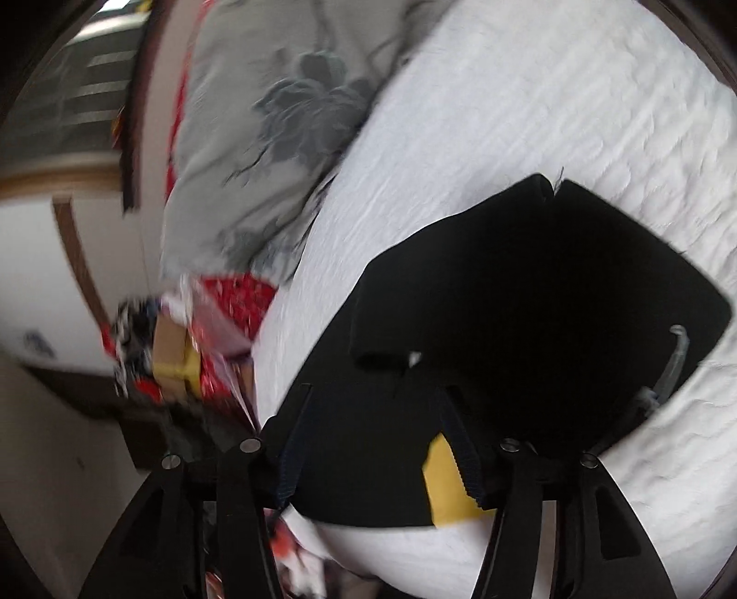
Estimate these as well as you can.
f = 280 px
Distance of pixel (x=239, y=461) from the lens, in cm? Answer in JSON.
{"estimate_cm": 6.6}
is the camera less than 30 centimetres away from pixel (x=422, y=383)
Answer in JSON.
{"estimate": true}
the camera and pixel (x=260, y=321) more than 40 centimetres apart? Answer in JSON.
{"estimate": true}
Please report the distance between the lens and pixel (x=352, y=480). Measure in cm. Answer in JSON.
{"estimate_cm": 24.9}
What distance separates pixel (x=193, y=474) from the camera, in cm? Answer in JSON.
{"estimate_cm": 6.3}
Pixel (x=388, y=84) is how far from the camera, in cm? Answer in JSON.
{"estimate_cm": 26.1}
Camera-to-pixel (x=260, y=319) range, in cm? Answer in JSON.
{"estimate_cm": 80.0}
